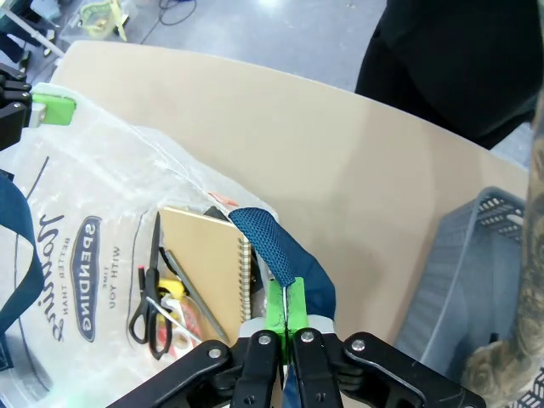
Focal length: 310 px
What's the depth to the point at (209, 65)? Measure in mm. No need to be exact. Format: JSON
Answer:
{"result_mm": 450}
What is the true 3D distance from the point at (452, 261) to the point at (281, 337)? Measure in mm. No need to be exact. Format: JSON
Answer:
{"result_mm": 198}
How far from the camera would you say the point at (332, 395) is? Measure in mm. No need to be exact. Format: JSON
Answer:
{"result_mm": 68}
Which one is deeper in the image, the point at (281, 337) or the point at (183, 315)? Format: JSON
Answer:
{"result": "point at (183, 315)"}
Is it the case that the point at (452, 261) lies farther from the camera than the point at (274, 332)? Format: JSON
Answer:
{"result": true}
